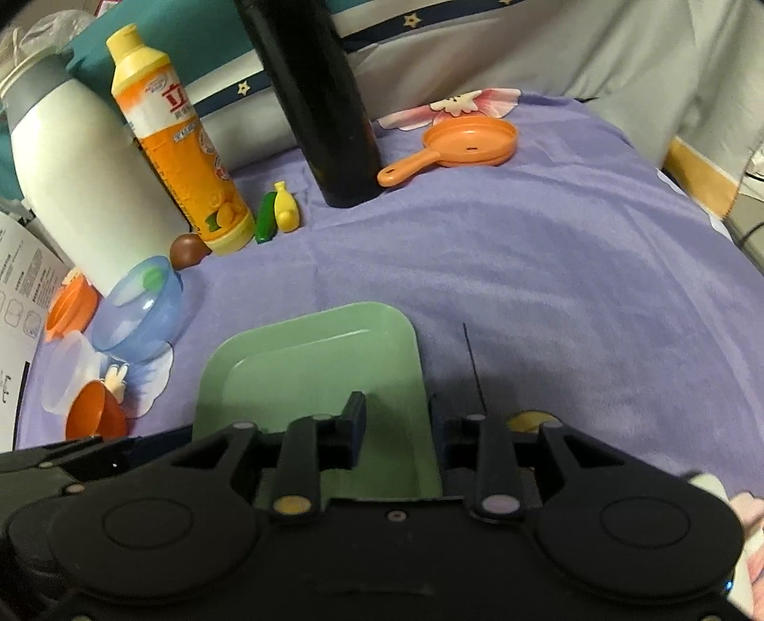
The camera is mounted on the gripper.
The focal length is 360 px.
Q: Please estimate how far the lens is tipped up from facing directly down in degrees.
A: 40°.
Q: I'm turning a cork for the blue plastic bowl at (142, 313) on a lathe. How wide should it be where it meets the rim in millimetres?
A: 98 mm.
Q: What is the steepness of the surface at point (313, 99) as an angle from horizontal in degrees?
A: 87°.
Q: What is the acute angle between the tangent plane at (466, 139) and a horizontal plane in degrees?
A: 10°.
